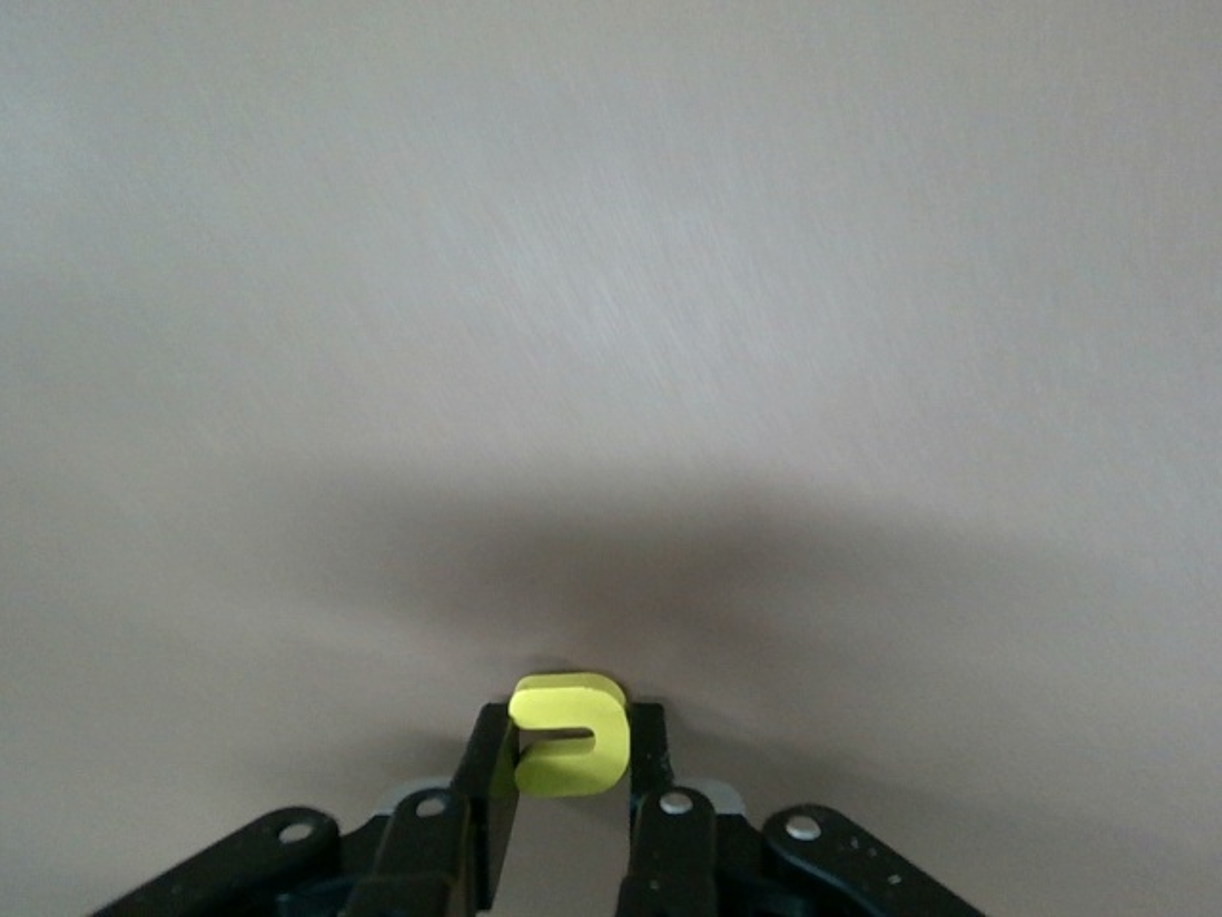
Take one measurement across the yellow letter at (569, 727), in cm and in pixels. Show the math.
Real size ≈ 2.4 cm
Edge pixels: (566, 673), (574, 795)
Size in pixels = √((574 - 566)² + (795 - 673)²) = 122 px
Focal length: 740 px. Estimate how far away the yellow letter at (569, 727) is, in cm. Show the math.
Distance = focal length · real size / size in pixels = 740 · 2.4 / 122 = 14.6 cm
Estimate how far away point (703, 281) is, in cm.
15.6
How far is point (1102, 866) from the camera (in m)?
0.160
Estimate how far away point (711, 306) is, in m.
0.156
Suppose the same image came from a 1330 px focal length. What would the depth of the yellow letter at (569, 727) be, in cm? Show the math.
Distance = focal length · real size / size in pixels = 1330 · 2.4 / 122 = 26.2 cm
